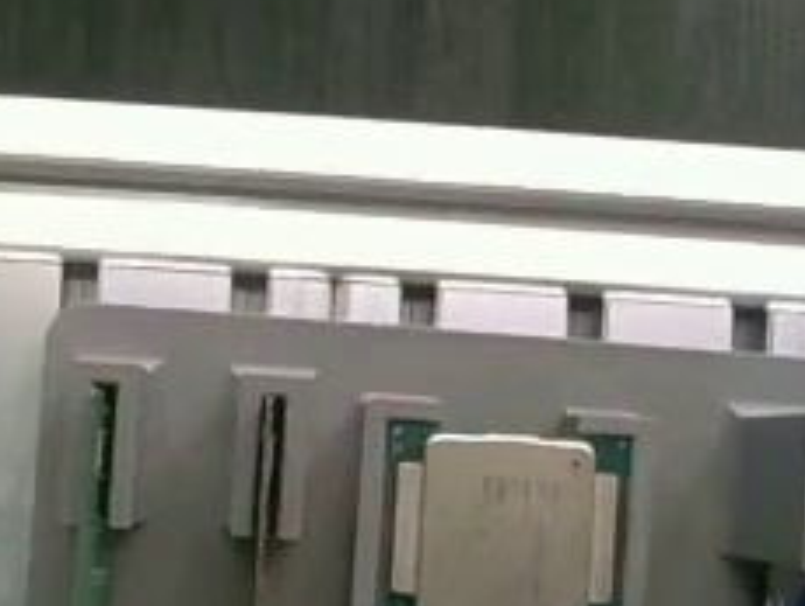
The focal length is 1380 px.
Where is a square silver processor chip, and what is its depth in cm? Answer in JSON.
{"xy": [505, 565], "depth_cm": 30.3}
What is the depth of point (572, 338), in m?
0.33
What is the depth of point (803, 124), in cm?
119.7
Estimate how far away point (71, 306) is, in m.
0.33
